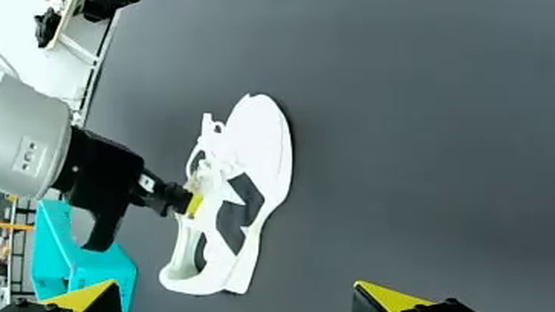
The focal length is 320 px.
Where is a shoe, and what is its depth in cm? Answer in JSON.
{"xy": [237, 165], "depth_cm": 47.6}
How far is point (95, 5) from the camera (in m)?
2.433
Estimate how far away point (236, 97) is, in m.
0.532
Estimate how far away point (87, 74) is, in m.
3.028
